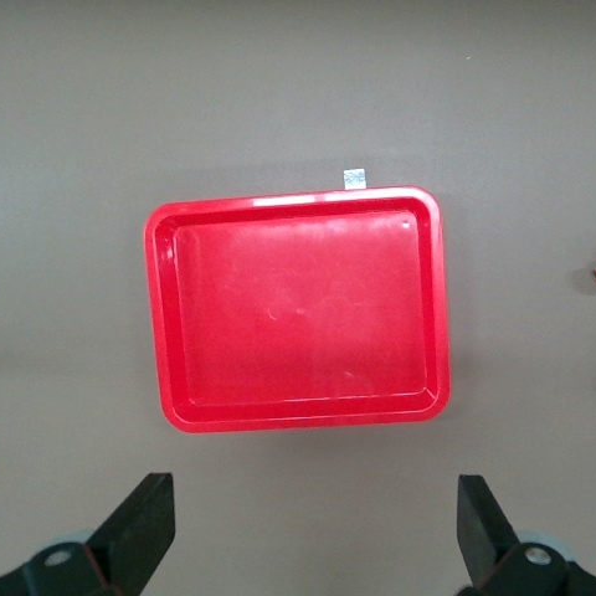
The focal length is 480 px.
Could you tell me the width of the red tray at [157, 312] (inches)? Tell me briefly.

Somewhere near 13.1 in.

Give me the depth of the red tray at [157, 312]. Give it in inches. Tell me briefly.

About 21.4 in.

